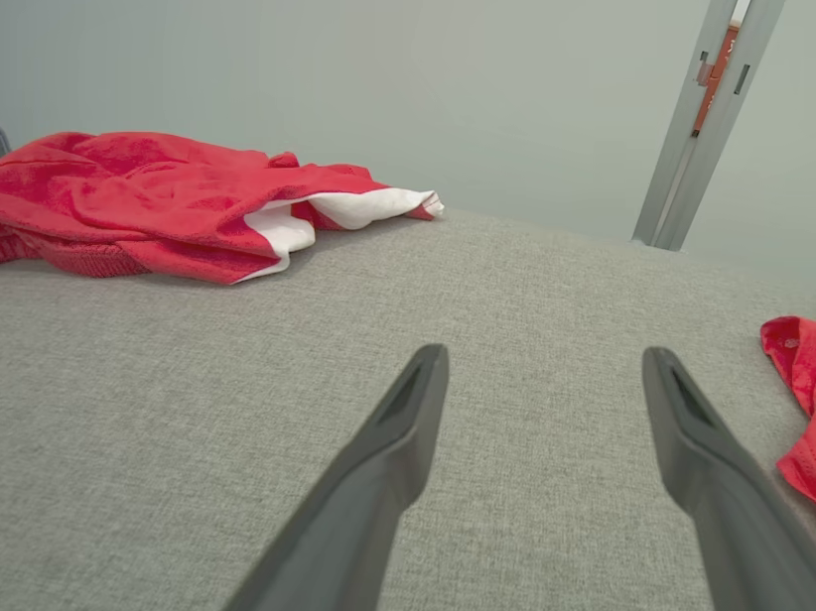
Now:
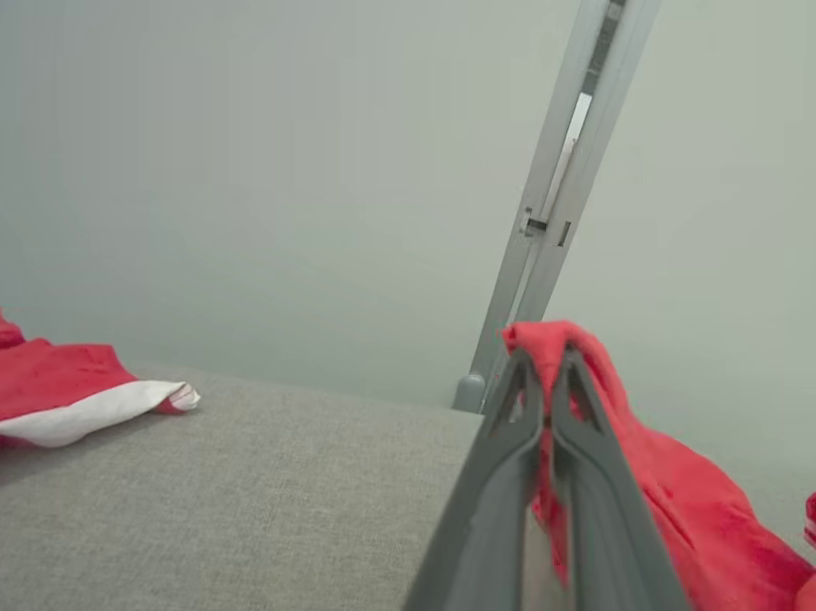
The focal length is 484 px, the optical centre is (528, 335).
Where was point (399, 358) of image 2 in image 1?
[565, 225]
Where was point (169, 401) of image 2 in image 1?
[422, 206]
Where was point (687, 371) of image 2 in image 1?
out of view
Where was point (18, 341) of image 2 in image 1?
[295, 164]
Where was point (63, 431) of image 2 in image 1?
[359, 213]
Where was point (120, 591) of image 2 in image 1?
[431, 316]
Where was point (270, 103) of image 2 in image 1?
out of view
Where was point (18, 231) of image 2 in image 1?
[246, 112]
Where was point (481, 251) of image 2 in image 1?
[652, 106]
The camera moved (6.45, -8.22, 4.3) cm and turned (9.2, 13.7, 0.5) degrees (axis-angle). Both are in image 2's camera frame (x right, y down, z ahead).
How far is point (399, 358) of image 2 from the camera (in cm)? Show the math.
Match in image 1: (565, 225)
Lens distortion: small
Without the rotation = (565, 225) rotated by (-9.2, -13.7, -0.5) degrees = (448, 304)
Shift in y = 304 - 358 = -54 px
Pixels from centre = 304 - 335 = -31 px
Depth = (focal length * move down - pixels from centre * move ahead) / shift = (484 * (-8.22) - (-31) * 4.3) / (-54) = (-3978.48 - (-133.3)) / (-54) = -3845.18 / (-54) = 71.2 cm
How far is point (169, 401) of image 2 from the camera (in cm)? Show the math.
Match in image 1: (422, 206)
Lens distortion: too large to triangulate
Depth: about 30.7 cm
